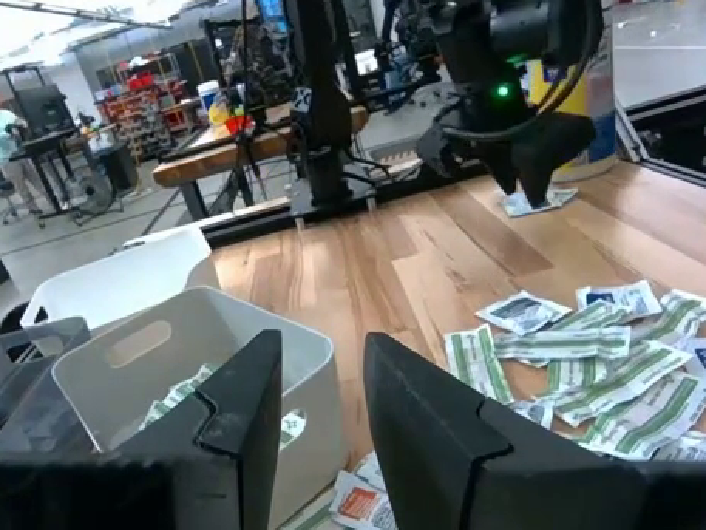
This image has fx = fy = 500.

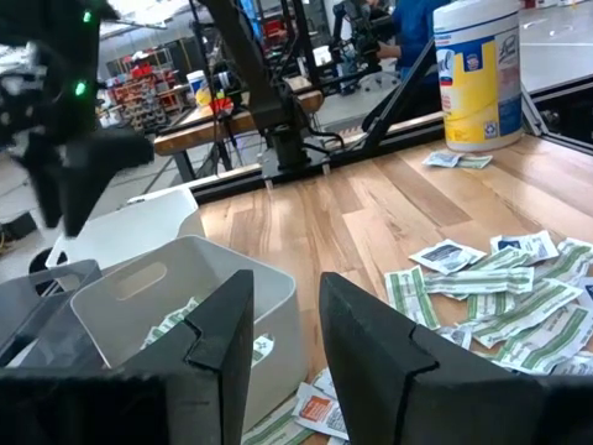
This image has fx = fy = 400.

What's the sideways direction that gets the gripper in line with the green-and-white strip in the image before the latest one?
right
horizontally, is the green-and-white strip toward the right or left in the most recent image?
right
